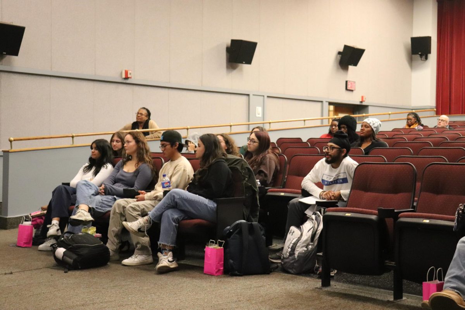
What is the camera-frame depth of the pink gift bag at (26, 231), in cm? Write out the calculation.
Edges: (28, 215), (23, 247)
Physical span parallel to the image plane ≈ 29.9 cm
Span in pixels = sqrt((28 - 23)^2 + (247 - 215)^2) = 32 px
Focal length ≈ 500 px
Depth = focal length * physical span / span in pixels = 500 * 29.9 / 32 = 467.2 cm
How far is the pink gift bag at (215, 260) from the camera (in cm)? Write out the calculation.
Edges: (213, 240), (212, 275)
Physical span parallel to the image plane ≈ 24.7 cm
Span in pixels = sqrt((213 - 212)^2 + (275 - 240)^2) = 35 px
Depth = focal length * physical span / span in pixels = 500 * 24.7 / 35 = 352.9 cm
